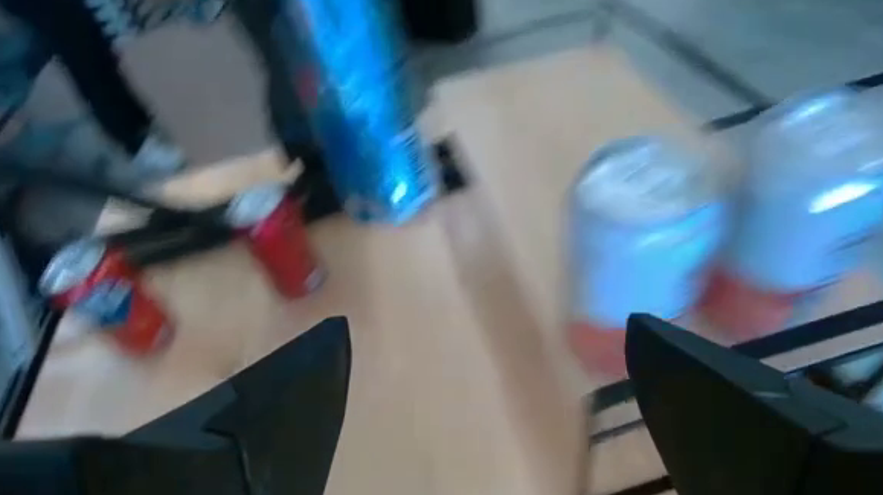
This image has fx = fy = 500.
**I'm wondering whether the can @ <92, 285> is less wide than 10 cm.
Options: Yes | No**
Yes

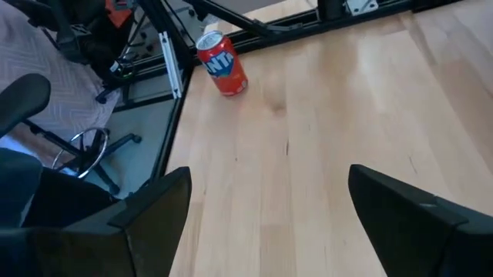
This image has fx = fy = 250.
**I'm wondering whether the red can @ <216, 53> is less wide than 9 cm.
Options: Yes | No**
Yes

